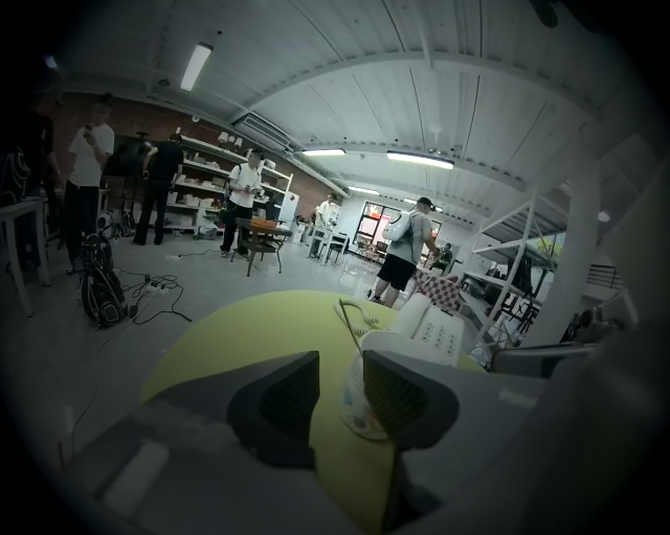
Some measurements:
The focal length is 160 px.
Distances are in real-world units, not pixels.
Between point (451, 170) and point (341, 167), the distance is 9.5 ft.
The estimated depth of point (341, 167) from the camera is 13.4 ft.
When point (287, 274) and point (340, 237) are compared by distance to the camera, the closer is point (287, 274).
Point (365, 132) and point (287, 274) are 9.2 ft apart.
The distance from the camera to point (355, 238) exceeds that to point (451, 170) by 8.0 ft.
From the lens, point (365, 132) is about 7.4 ft away.
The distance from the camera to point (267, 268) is 7.3 ft.
